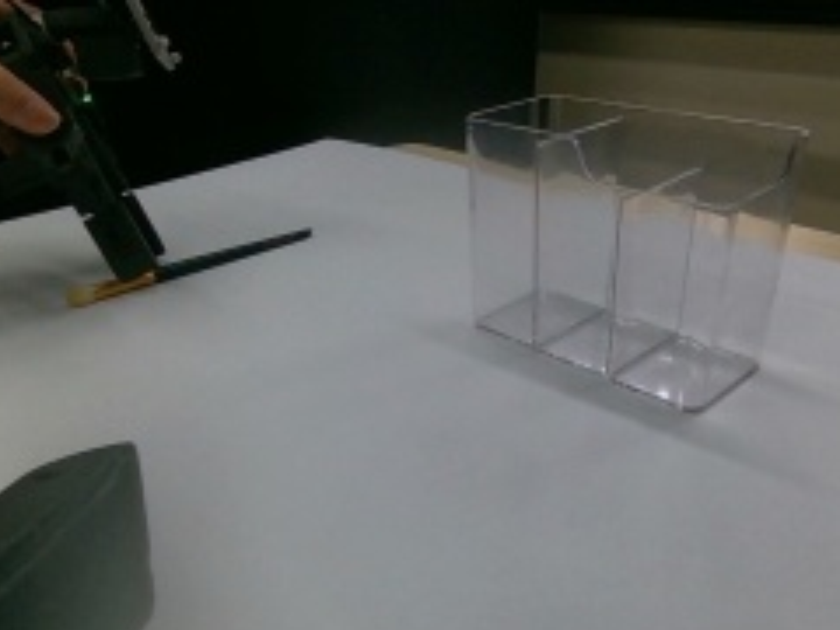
Q: Teleop here, how wide is the organizer located at <631, 197> so I can set the jaws in mm?
A: 131
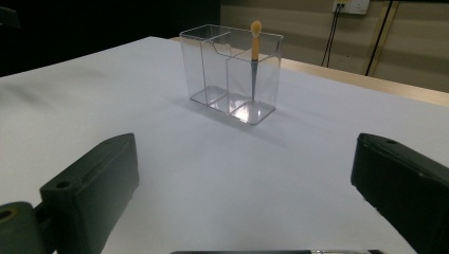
Q: Teleop here, how wide is the holder located at <233, 82> so I can set the jaws in mm?
A: 128
